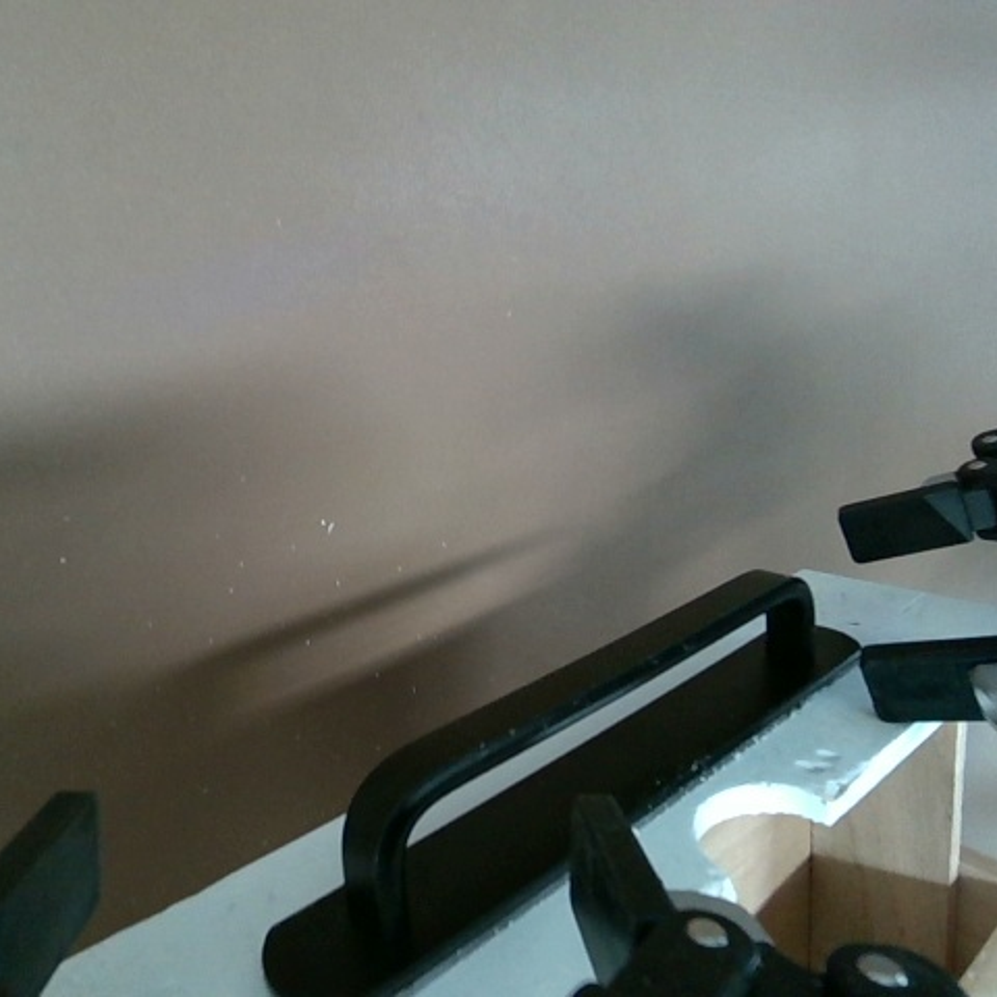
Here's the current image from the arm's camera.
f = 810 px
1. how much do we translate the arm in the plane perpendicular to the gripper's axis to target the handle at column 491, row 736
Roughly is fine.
right 35 millimeters; up 4 millimeters
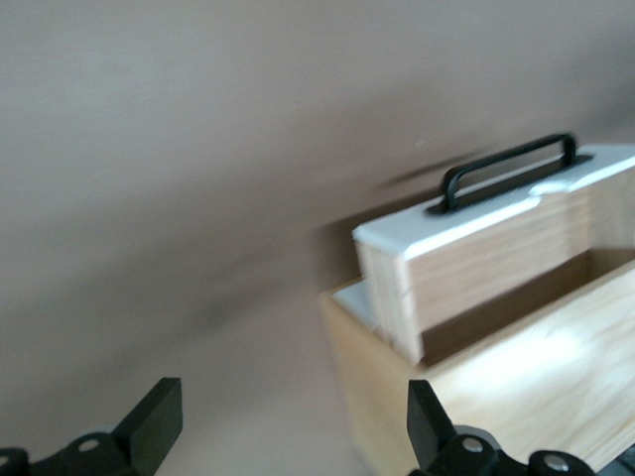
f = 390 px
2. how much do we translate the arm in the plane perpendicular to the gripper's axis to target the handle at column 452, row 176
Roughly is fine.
right 130 millimeters; up 106 millimeters
